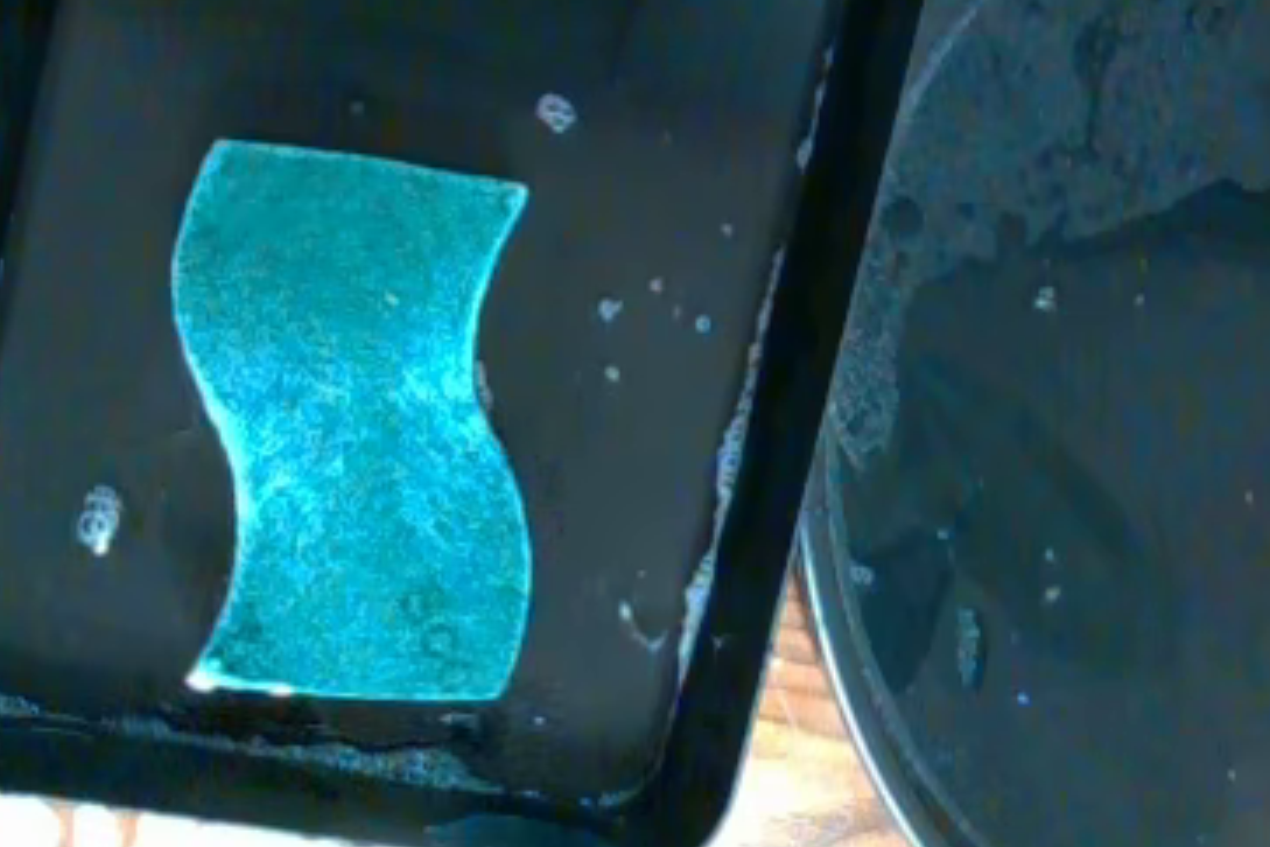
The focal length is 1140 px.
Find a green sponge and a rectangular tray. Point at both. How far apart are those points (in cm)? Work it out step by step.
Green sponge: pixel (334, 246), depth ≈ 26.0 cm
Rectangular tray: pixel (358, 22), depth ≈ 25.8 cm
Offset in the image plane ≈ 5.1 cm
Depth offset = 26.0 − 25.8 = 0.2 cm
Straight-line distance = √(offset in the image plane² + depth offset²) = √(5.1² + 0.2²) = 5.1 cm
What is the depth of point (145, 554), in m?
0.26
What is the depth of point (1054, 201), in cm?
30.5
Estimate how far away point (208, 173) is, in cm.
25.2
